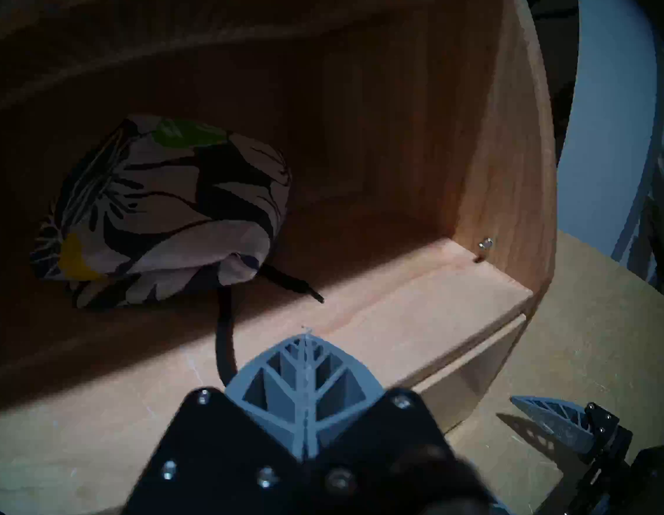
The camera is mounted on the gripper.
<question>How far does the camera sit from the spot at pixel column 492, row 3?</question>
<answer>Around 11.5 centimetres.</answer>
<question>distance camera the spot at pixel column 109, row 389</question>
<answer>Around 11.7 centimetres.</answer>
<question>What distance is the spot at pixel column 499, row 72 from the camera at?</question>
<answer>Around 13.2 centimetres.</answer>
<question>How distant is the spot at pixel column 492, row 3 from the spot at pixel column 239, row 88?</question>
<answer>Around 30.9 centimetres.</answer>
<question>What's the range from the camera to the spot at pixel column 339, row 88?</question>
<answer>Around 25.9 centimetres.</answer>
